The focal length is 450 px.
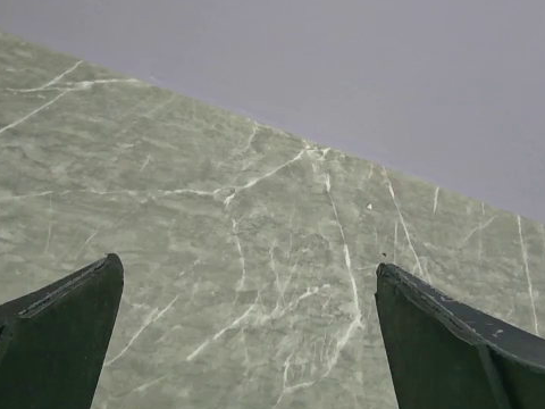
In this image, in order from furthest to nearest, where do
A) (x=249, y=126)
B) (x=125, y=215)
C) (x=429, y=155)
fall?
(x=429, y=155)
(x=249, y=126)
(x=125, y=215)

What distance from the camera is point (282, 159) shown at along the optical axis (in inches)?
21.93

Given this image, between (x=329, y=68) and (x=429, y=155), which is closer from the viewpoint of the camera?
(x=329, y=68)

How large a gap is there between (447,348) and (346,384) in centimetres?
32.3

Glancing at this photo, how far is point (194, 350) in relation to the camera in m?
0.355

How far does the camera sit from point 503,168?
635mm

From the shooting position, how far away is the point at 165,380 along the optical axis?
33.0 cm

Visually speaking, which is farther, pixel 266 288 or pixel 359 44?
pixel 359 44

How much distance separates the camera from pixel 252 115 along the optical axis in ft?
1.937

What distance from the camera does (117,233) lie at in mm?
398

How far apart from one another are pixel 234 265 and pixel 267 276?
3.4 centimetres

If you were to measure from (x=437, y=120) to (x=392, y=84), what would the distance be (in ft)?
0.280

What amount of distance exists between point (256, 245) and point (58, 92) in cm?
27.7

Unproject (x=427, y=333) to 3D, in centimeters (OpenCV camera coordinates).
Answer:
(3.6, 3.0, 10.3)

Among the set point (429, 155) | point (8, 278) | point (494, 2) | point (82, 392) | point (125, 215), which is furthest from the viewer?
point (429, 155)

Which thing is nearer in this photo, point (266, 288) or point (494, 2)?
point (266, 288)

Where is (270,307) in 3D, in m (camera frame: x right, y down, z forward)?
(-0.002, 0.095, 0.410)

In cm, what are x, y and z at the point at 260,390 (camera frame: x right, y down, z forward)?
(-1.0, 15.0, 35.3)

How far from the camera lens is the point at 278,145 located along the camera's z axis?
0.574m

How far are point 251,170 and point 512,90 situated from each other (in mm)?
336

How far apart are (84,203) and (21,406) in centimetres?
34.4

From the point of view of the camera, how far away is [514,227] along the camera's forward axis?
0.663 m

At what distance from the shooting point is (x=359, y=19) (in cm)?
50.0
